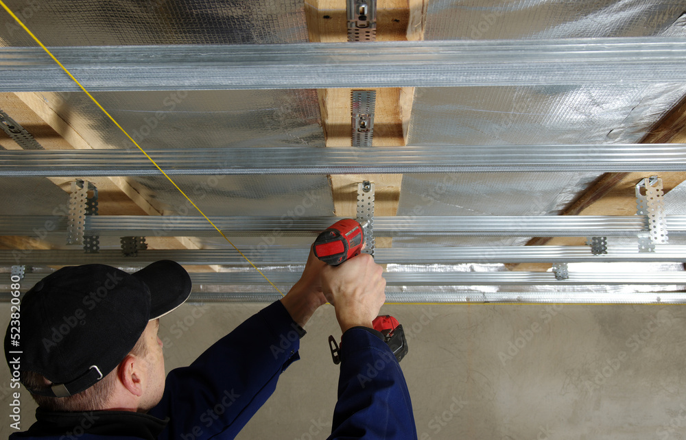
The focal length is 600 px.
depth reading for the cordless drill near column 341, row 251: 0.828 m
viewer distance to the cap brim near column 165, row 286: 0.729 m
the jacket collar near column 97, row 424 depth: 0.622 m
